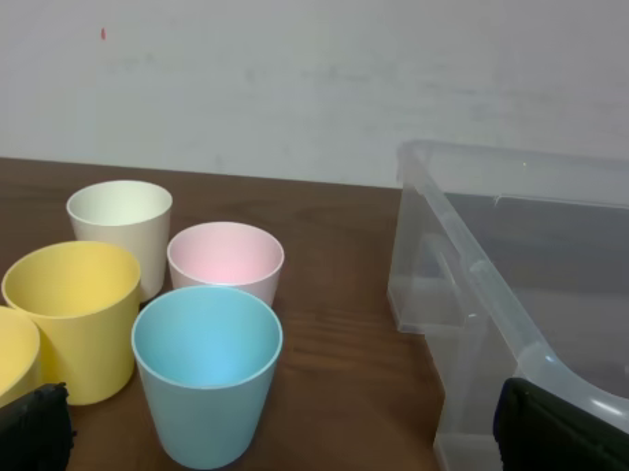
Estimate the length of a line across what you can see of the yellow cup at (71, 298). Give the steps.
Real size ≈ 10.8 cm
Edge pixels: (71, 241), (71, 404)
Size in the image = 404 − 241 = 163 px
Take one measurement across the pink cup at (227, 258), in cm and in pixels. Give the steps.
Real size ≈ 8.4 cm
Edge pixels: (169, 249), (280, 268)
Size in the image = √((280 − 169)² + (268 − 249)²) = 113 px
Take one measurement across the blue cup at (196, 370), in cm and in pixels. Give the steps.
Real size ≈ 9.9 cm
Edge pixels: (171, 456), (222, 287)
Size in the image = √((222 − 171)² + (456 − 287)²) = 177 px
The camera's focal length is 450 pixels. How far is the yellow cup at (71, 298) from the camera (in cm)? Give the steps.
Depth = focal length × real size ÷ size in the image = 450 × 10.8 ÷ 163 = 29.8 cm
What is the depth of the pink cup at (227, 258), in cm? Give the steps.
Depth = focal length × real size ÷ size in the image = 450 × 8.4 ÷ 113 = 33.5 cm
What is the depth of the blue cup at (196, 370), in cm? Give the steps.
Depth = focal length × real size ÷ size in the image = 450 × 9.9 ÷ 177 = 25.2 cm
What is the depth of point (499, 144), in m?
0.570
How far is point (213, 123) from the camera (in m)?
0.566
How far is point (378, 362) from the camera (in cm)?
33.5
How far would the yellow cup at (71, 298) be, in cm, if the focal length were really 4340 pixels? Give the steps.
Depth = focal length × real size ÷ size in the image = 4340 × 10.8 ÷ 163 = 287.6 cm
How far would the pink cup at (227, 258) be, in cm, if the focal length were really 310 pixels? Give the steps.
Depth = focal length × real size ÷ size in the image = 310 × 8.4 ÷ 113 = 23.0 cm
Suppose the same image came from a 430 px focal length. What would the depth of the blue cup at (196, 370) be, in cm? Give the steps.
Depth = focal length × real size ÷ size in the image = 430 × 9.9 ÷ 177 = 24.1 cm
